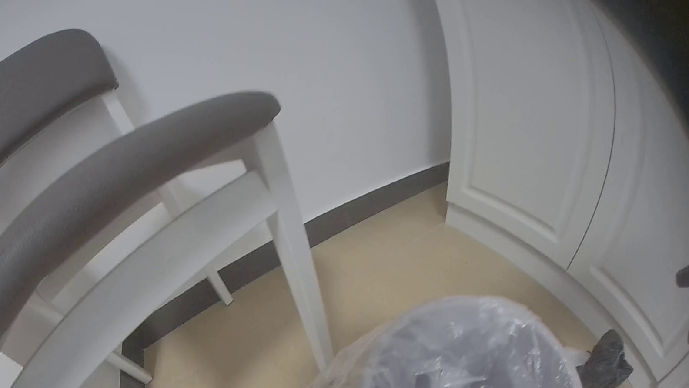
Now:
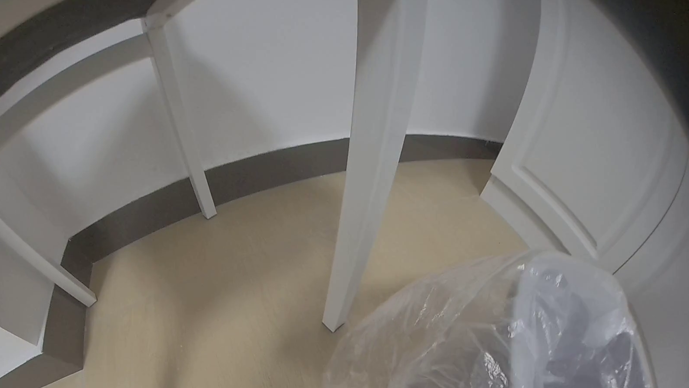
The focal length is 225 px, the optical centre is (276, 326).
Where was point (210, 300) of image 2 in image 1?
[238, 368]
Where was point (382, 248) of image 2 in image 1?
[360, 302]
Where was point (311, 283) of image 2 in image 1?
[308, 343]
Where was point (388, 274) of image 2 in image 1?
[367, 322]
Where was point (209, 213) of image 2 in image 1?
[228, 300]
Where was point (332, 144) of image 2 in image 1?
[308, 224]
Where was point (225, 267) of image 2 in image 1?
[246, 342]
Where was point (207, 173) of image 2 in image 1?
[219, 272]
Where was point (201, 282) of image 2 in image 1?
[230, 356]
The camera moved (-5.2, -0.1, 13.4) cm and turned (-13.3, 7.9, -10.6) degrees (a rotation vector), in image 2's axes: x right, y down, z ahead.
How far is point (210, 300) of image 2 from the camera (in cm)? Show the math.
Same point in image 1: (238, 368)
Lens distortion: small
With the camera's turn undone = (238, 368) rotated by (13.3, -7.9, 10.6) degrees = (203, 305)
Disparity in x = 203 - 210 = -7 px, too small to triangulate
Depth by eye ~ 37.3 cm
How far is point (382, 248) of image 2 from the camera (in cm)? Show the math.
Same point in image 1: (360, 302)
Lens distortion: too large to triangulate
Depth by eye ~ 39.3 cm
